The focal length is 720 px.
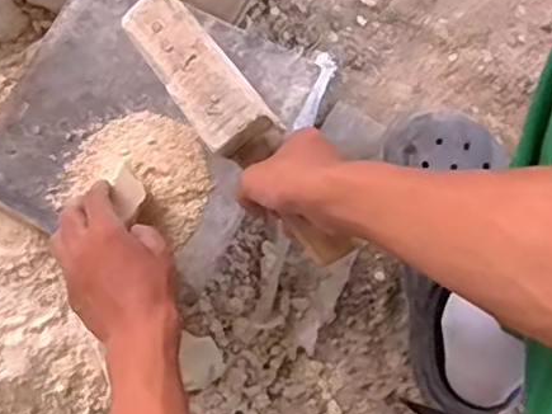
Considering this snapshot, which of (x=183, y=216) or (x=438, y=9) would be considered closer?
(x=183, y=216)

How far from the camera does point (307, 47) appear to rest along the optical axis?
28.98 inches

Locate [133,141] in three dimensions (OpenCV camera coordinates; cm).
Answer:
(-12.7, -5.8, 63.1)

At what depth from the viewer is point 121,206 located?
1.935 feet

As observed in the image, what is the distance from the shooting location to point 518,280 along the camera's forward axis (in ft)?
1.109

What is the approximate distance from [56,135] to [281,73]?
0.691ft

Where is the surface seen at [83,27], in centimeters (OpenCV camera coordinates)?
(-18.0, -16.8, 65.2)

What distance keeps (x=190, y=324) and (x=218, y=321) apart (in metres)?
0.026

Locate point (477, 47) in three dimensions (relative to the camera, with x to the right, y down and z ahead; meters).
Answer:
(0.201, -0.162, 0.752)

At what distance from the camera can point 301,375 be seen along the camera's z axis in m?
0.686

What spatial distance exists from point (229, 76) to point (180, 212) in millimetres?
139

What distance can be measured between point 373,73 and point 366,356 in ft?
0.914

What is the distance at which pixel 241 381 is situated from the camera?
2.158 ft

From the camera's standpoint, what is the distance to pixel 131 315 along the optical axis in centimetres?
49.0

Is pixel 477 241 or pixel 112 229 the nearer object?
pixel 477 241

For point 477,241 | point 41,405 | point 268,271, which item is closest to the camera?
point 477,241

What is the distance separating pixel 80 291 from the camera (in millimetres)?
517

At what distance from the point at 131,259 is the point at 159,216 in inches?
4.03

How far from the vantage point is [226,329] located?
2.143 feet

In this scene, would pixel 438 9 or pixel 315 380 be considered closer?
pixel 315 380

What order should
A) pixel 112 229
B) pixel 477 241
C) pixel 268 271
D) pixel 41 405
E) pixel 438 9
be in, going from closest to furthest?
1. pixel 477 241
2. pixel 112 229
3. pixel 41 405
4. pixel 268 271
5. pixel 438 9

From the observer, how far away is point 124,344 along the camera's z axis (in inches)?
18.85

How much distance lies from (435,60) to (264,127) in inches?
10.87
